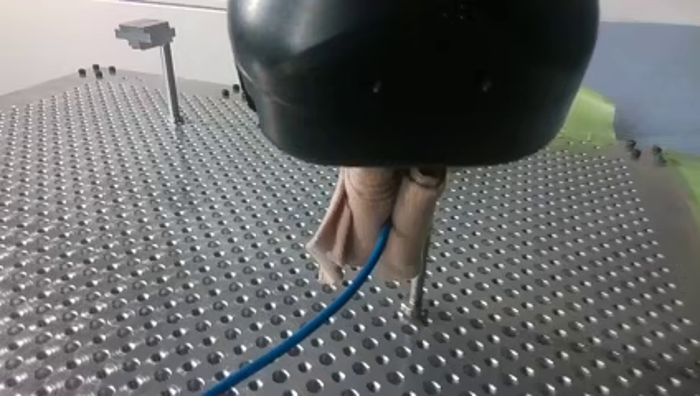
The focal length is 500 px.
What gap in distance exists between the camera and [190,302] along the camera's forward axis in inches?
13.14

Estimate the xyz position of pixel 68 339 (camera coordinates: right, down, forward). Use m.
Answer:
(-0.169, 0.074, 0.296)

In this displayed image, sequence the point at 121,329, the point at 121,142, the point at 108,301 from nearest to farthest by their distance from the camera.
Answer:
the point at 121,329
the point at 108,301
the point at 121,142

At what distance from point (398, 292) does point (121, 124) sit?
0.421 metres

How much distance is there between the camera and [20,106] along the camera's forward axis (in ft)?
2.042

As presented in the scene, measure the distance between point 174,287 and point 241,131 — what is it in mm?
290

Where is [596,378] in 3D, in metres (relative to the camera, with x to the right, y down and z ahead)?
(0.138, 0.095, 0.289)

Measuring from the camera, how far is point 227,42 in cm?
116.0

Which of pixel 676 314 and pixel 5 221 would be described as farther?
pixel 5 221

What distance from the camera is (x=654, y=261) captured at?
0.396 meters

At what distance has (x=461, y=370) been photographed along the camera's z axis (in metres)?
0.290

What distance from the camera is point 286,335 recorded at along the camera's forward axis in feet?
1.023

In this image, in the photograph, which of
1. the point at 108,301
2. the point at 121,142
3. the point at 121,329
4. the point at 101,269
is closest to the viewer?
the point at 121,329

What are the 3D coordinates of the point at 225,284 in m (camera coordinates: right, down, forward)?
(-0.090, 0.049, 0.345)

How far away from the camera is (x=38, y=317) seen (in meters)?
0.310

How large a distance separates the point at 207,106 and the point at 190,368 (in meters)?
0.446

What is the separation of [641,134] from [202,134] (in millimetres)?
559

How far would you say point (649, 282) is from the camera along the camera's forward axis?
37.1 cm

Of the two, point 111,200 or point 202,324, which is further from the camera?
point 111,200

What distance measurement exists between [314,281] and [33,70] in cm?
134.7

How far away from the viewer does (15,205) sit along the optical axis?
0.423m

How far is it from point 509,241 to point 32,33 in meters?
1.376

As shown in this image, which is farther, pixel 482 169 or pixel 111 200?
pixel 482 169
